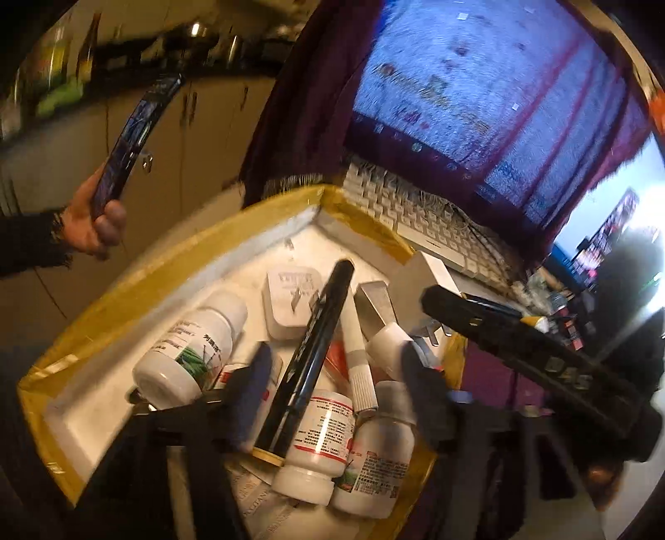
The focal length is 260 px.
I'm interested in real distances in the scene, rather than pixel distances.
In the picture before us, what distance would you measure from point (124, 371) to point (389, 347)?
0.163m

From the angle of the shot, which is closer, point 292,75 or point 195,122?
point 292,75

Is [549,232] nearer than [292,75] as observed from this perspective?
No

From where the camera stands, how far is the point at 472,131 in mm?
266

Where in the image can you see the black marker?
(310,353)

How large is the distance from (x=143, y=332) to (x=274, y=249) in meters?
0.129

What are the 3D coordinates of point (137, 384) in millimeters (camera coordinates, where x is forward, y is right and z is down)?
(85, -91, 48)

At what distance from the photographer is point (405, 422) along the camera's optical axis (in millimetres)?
115

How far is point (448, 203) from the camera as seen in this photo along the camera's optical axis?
0.339 metres

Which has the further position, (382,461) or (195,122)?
(195,122)

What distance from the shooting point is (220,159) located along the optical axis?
111.8 cm

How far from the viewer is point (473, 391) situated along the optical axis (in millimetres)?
198

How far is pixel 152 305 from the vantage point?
123 millimetres

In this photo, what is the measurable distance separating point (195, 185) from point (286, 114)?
1077 mm

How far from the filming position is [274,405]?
0.352ft

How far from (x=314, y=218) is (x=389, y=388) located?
0.588 ft

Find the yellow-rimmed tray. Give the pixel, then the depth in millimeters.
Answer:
(137, 283), 105 millimeters

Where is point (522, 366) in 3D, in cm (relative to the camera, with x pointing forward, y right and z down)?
(8.3, 8.1, 3.7)

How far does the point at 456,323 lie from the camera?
0.398ft
